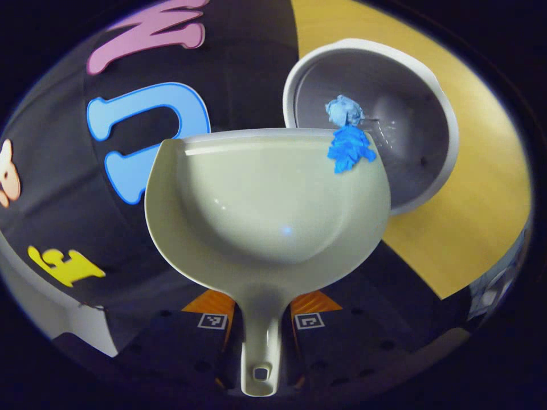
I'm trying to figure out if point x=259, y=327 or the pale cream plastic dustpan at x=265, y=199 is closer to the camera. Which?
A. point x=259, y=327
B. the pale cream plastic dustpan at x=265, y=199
A
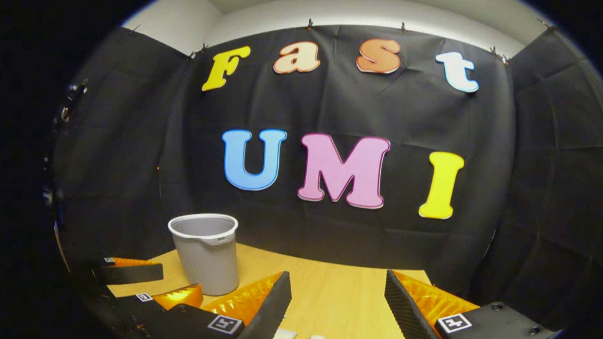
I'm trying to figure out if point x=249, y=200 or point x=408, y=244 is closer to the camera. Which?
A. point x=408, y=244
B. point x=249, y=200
A
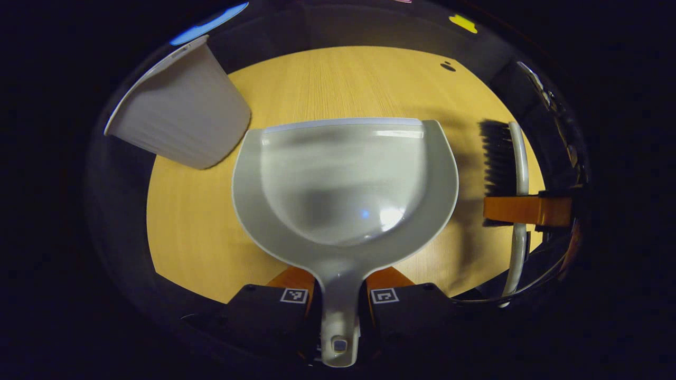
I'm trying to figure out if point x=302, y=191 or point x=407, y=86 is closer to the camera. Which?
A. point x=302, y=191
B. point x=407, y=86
A
